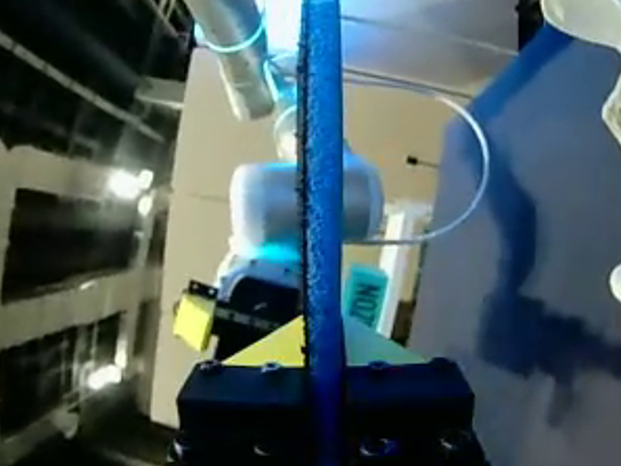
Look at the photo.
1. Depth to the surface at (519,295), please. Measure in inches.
Around 21.1 in.
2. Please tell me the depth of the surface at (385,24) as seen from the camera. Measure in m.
I'd say 2.175 m.
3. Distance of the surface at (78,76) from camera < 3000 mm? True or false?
false
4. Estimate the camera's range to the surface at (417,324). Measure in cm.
The surface at (417,324) sits about 103.4 cm away.
